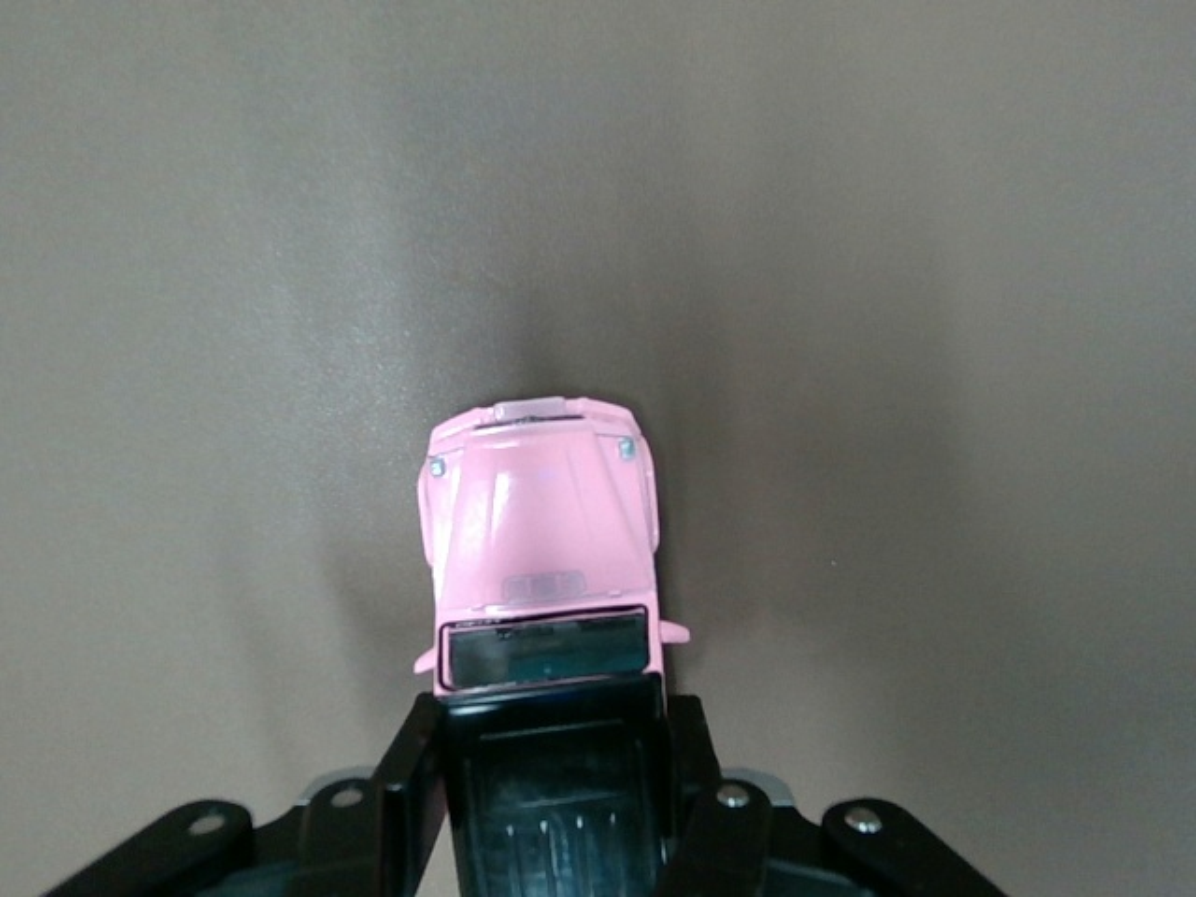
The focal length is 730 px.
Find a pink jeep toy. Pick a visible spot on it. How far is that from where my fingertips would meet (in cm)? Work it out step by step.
Where the fingertips would meet: at (558, 730), depth ≈ 16.4 cm
Pink jeep toy: at (537, 486), depth ≈ 15.1 cm
Ahead = object depth − fingertip depth = 15.1 − 16.4 = -1.3 cm
Right of the fingertips ≈ -0.3 cm
Down from the fingertips ≈ -5.6 cm
Total distance = √(ahead² + right² + down²) = √((-1.3)² + (-0.3)² + (-5.6)²) = 5.8 cm
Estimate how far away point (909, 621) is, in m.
0.187
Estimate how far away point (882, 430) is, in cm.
18.0
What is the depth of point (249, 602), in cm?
17.4
